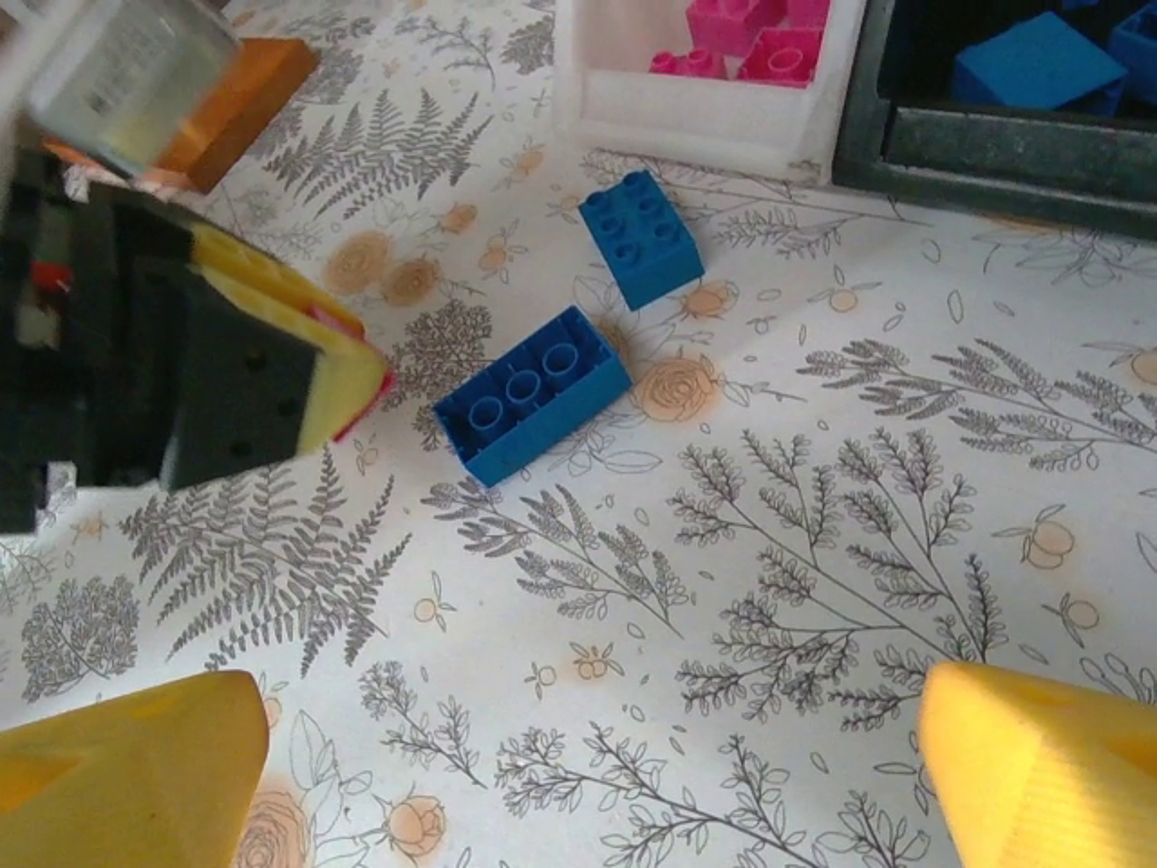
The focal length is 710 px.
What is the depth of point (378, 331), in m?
0.32
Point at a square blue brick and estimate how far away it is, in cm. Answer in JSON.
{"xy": [644, 243], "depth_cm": 26.2}
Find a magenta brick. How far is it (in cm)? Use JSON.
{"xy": [725, 26], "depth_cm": 31.0}
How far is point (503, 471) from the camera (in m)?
0.25
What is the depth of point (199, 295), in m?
0.17
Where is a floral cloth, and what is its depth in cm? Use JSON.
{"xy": [653, 651], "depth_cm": 20.9}
